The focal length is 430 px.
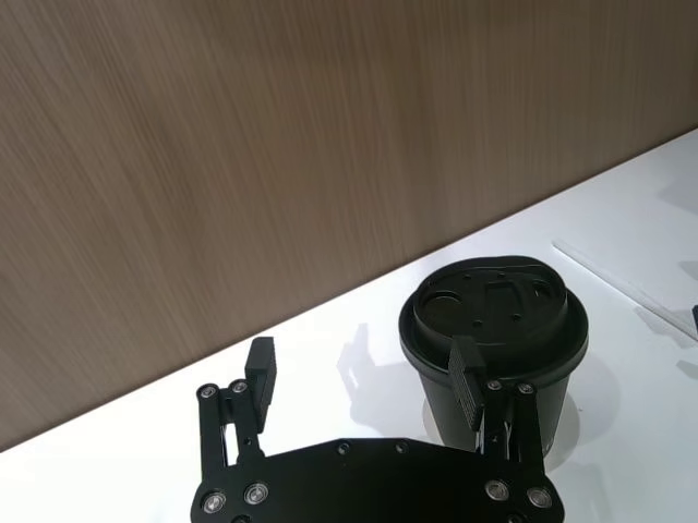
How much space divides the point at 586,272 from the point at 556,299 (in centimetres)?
21.3

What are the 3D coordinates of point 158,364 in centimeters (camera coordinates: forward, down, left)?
(37.2, 8.8, 16.5)

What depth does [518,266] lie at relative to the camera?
219 millimetres

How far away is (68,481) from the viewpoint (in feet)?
0.990

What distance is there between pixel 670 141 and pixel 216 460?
705 millimetres

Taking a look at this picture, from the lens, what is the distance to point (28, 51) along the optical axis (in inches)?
10.14

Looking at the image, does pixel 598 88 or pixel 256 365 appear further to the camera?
pixel 598 88

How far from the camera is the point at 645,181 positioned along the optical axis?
1.635 ft

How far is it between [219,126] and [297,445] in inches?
9.27

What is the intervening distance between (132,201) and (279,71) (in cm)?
14.6

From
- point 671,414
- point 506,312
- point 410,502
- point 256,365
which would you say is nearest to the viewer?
point 410,502

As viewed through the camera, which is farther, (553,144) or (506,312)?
(553,144)

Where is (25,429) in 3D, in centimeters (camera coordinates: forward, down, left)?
(34.3, 13.4, 26.0)

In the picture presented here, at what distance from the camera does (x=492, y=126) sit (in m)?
0.434

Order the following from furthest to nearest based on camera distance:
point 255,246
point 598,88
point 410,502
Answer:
point 598,88
point 255,246
point 410,502

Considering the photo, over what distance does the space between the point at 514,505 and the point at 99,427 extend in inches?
13.61

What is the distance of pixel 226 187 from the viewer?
13.37 inches

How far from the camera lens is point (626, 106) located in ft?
1.684

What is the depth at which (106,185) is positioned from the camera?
0.992 feet

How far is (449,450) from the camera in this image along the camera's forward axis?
4.48 inches

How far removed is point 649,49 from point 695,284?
31.5 centimetres

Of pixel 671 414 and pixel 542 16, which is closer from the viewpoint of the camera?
pixel 671 414

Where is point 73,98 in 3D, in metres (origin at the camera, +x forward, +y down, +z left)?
(0.275, -0.107, 0.178)
